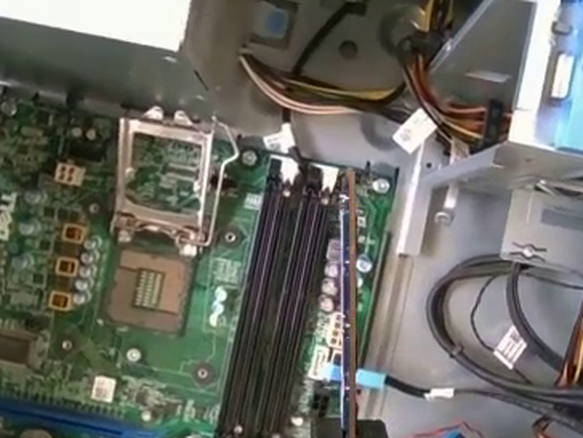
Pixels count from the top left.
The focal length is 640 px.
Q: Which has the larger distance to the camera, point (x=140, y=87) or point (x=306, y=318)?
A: Between point (x=140, y=87) and point (x=306, y=318), the more distant from the lens is point (x=306, y=318).
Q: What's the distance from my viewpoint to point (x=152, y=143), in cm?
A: Point (x=152, y=143) lies at roughly 34.2 cm from the camera.
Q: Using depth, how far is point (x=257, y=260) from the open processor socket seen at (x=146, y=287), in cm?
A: Taking depth into account, point (x=257, y=260) and the open processor socket seen at (x=146, y=287) are 6.2 cm apart.
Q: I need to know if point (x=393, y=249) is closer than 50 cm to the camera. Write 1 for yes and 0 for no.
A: 1
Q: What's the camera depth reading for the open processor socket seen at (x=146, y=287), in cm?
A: The open processor socket seen at (x=146, y=287) has a depth from the camera of 34.0 cm.
